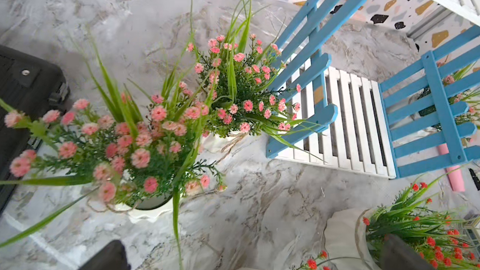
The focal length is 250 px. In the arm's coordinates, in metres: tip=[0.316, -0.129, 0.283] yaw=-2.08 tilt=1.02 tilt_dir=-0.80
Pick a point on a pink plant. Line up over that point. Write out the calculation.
Pink plant: pixel (124, 146)
Going straight down, the gripper lands at: (162, 249)
Gap right in the image ≈ -0.058 m
Gap up in the image ≈ 0.060 m
Image right, in the arm's axes = (cos(yaw), sin(yaw)) = (cos(-2.08), sin(-2.08)) = (-0.487, -0.873)
Image up, in the arm's axes = (-sin(yaw), cos(yaw)) = (0.873, -0.487)
Move = gap right * image right + gap up * image up = -0.058 * (-0.487, -0.873) + 0.060 * (0.873, -0.487) = (0.081, 0.021) m
Target = tip + move = (0.316, -0.129) + (0.081, 0.021) = (0.397, -0.108) m
Length of the move = sqrt(0.081^2 + 0.021^2) = 0.084 m
Already lined up (within 0.02 m)? 0.084 >= 0.02, so no
